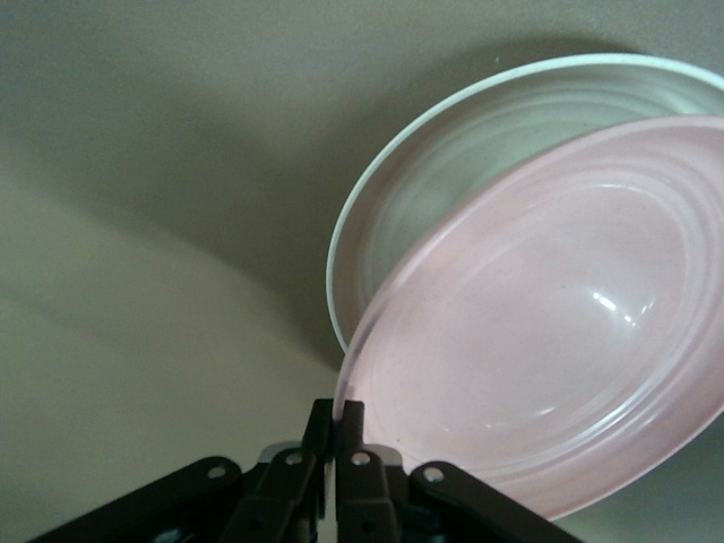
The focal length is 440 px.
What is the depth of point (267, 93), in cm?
17.8
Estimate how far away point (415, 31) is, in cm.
16.1
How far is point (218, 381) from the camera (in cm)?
27.0
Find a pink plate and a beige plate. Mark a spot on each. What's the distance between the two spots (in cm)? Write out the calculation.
Pink plate: at (543, 317), depth: about 17.2 cm
Beige plate: at (453, 171), depth: about 18.3 cm
Difference across the image: about 6.9 cm
Depth difference = 18.3 - 17.2 = 1.1 cm
Distance = sqrt(difference across the image^2 + depth difference^2) = sqrt(6.9^2 + 1.1^2) = 7.0 cm
